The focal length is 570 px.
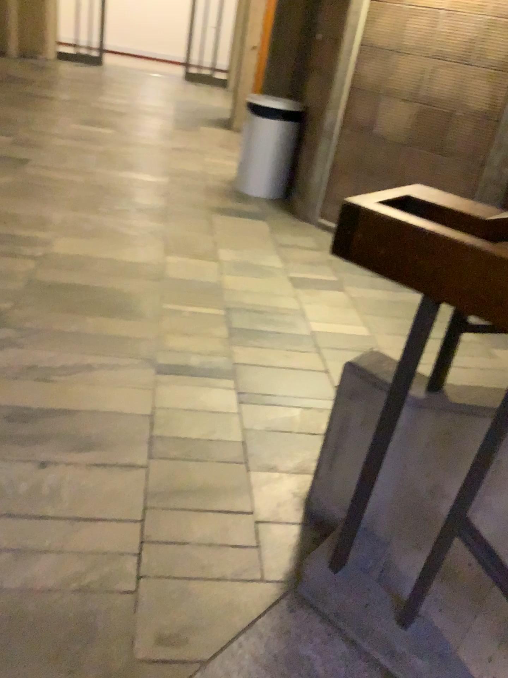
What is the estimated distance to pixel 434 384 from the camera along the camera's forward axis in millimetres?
1350

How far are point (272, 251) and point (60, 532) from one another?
2455 millimetres

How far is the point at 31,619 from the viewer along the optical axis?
3.98 feet

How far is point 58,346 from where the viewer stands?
217cm

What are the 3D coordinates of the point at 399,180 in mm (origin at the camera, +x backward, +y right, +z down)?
(-3680, 951, -983)

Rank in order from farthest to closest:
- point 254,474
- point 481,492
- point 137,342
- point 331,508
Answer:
point 137,342 → point 254,474 → point 331,508 → point 481,492

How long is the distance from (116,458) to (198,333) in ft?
2.83

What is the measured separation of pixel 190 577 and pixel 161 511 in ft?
0.73

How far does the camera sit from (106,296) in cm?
261

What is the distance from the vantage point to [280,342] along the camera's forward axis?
252cm

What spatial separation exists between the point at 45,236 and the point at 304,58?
2.83m

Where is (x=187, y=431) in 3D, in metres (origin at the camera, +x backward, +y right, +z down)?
(-1.87, -0.21, 0.33)

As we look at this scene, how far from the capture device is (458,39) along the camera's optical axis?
10.6 ft

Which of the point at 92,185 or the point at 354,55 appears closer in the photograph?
the point at 354,55

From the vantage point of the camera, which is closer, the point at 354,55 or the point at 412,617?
the point at 412,617

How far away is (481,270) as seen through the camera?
93 centimetres

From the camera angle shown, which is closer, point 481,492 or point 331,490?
point 481,492

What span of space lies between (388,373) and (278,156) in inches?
135

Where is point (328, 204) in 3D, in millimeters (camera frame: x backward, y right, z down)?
(-4039, 535, -909)

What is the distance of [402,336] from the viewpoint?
9.06 feet

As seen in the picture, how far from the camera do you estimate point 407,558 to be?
1413 mm

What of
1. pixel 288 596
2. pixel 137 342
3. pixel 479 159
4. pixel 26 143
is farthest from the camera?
pixel 26 143

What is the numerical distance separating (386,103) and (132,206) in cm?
178
